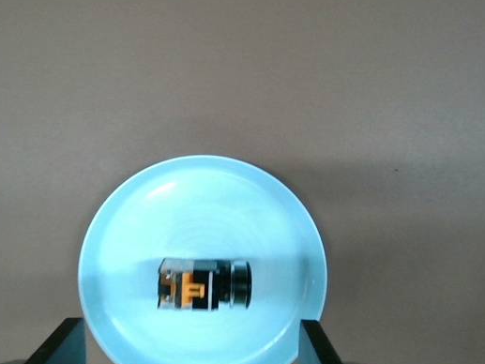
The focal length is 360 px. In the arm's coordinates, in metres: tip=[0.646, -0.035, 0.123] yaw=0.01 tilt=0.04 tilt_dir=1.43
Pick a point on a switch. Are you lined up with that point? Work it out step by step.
Switch: at (203, 287)
Where the gripper would land: (199, 285)
Error right in the image ≈ 0.003 m
Error up in the image ≈ -0.002 m
Image right, in the arm's axes = (cos(yaw), sin(yaw)) = (cos(0.01), sin(0.01)) = (1.000, 0.010)
Image up, in the arm's axes = (-sin(yaw), cos(yaw)) = (-0.010, 1.000)
Move = error right * image right + error up * image up = 0.003 * (1.000, 0.010) + (-0.002) * (-0.010, 1.000) = (0.003, -0.002) m
New position = tip + move = (0.646, -0.035) + (0.003, -0.002) = (0.649, -0.037) m
Distance to move = sqrt(0.003^2 + (-0.002)^2) = 0.004 m
Lined up (within 0.02 m)? 0.004 < 0.02, so yes
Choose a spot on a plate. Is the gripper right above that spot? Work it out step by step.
Plate: at (203, 208)
Where the gripper would land: (199, 285)
Error right in the image ≈ 0.003 m
Error up in the image ≈ 0.051 m
Image right, in the arm's axes = (cos(yaw), sin(yaw)) = (cos(0.01), sin(0.01)) = (1.000, 0.010)
Image up, in the arm's axes = (-sin(yaw), cos(yaw)) = (-0.010, 1.000)
Move = error right * image right + error up * image up = 0.003 * (1.000, 0.010) + 0.051 * (-0.010, 1.000) = (0.002, 0.051) m
New position = tip + move = (0.646, -0.035) + (0.002, 0.051) = (0.648, 0.016) m
Distance to move = sqrt(0.002^2 + 0.051^2) = 0.051 m
Lined up (within 0.02 m)? 0.051 >= 0.02, so no
